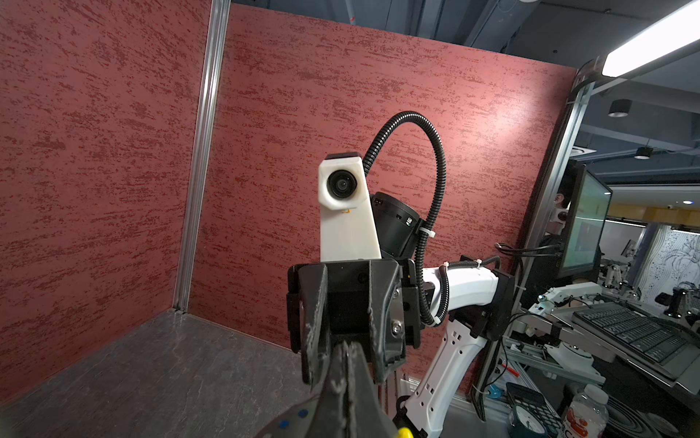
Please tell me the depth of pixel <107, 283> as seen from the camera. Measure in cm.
Approx. 61.4 centimetres.

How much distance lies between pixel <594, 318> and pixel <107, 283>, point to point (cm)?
Approx. 112.1 centimetres.

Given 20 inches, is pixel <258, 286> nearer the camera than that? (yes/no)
No.

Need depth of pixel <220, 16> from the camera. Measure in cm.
Approx. 73.5 centimetres.

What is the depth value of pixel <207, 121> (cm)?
Approx. 78.0 centimetres.

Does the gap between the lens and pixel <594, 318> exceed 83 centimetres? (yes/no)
No.

